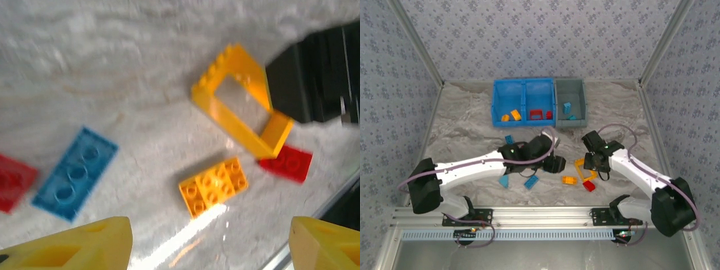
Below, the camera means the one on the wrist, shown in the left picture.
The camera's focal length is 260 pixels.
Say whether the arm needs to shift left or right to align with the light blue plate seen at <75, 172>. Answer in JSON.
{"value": "left"}

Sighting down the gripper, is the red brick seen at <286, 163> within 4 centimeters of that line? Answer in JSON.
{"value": false}

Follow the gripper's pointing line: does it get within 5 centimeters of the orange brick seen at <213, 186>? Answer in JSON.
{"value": false}

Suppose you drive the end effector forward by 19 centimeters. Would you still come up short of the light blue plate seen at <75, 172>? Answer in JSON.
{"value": false}

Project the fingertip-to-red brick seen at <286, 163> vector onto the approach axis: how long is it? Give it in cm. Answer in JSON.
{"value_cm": 16.2}

